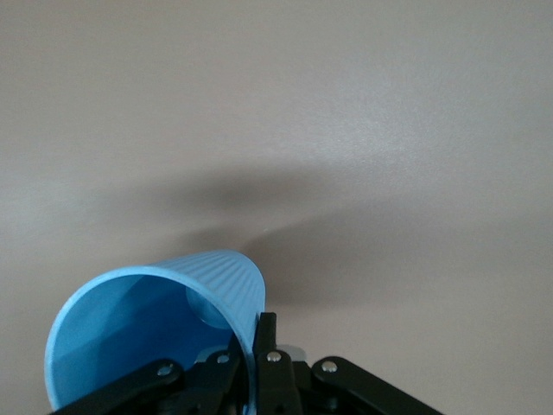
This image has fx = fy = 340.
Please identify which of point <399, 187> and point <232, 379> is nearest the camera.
Point <232, 379>
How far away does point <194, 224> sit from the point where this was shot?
25.8cm
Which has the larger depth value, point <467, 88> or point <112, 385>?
Point <467, 88>
